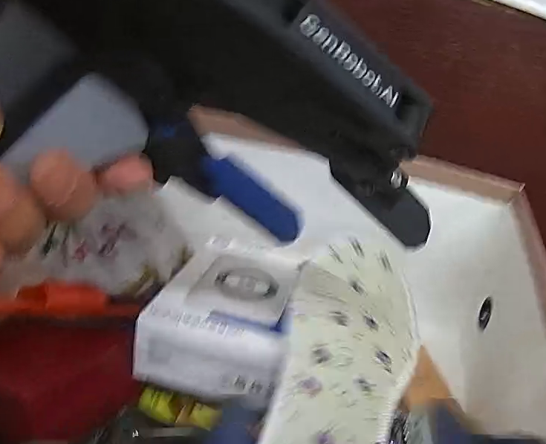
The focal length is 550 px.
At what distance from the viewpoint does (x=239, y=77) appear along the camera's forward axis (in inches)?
5.57

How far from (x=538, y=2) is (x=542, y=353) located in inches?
9.40

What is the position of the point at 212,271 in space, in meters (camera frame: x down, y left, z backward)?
(0.026, 0.033, -0.298)

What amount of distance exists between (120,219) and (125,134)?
0.090 meters

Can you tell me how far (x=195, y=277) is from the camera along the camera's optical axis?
0.941 ft

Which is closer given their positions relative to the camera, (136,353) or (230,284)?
(136,353)

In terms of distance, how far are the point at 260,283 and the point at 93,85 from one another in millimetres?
169

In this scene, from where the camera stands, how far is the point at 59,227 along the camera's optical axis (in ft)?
0.775

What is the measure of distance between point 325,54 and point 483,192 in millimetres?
229

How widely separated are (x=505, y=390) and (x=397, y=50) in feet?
0.670

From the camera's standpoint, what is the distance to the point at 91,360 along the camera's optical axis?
23.0cm

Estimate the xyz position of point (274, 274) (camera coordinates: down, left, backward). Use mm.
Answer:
(29, -1, -308)

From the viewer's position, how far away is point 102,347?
0.791 feet

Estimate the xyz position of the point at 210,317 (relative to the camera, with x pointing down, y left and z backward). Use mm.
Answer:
(43, 29, -253)

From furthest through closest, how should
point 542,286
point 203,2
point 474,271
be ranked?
point 474,271 → point 542,286 → point 203,2

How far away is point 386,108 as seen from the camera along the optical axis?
0.140 m

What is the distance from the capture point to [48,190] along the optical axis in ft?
0.451

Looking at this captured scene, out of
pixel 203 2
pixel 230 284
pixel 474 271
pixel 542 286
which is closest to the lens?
pixel 203 2

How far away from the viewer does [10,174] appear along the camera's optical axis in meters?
0.129

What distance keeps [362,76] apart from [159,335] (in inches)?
6.09

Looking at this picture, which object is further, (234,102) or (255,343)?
(255,343)

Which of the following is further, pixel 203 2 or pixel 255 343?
pixel 255 343

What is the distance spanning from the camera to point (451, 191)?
0.332m
